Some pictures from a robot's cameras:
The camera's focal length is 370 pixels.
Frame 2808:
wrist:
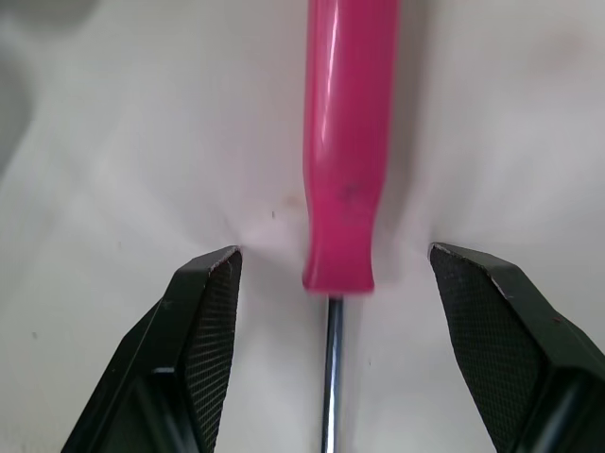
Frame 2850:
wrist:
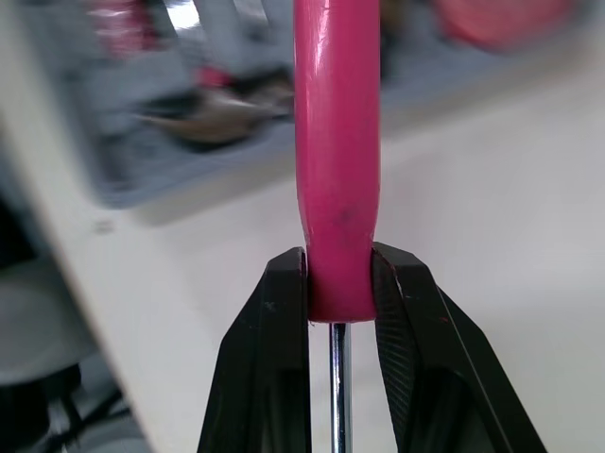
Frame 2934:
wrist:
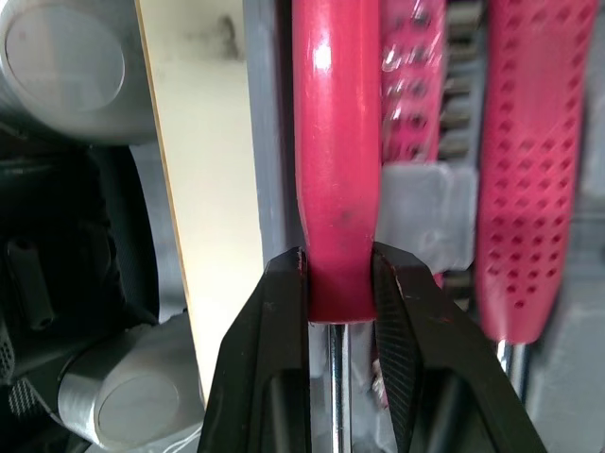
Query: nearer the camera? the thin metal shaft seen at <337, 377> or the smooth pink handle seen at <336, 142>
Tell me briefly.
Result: The smooth pink handle is the nearer one.
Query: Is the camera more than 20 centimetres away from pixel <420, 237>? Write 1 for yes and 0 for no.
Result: 0
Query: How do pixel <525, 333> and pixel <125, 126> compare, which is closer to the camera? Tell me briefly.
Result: Pixel <525, 333> is closer to the camera.
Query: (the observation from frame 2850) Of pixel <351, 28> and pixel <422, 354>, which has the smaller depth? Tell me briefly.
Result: Pixel <422, 354> is closer.
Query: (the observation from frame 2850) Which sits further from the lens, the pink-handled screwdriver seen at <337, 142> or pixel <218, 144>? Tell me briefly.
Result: Pixel <218, 144> is more distant.
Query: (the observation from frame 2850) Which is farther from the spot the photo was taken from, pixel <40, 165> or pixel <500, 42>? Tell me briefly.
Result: It would be pixel <40, 165>.
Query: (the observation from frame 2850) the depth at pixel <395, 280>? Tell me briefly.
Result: I'd estimate 7.5 centimetres.
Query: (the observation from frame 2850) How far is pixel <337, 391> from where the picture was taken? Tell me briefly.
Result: 9.8 centimetres, roughly.
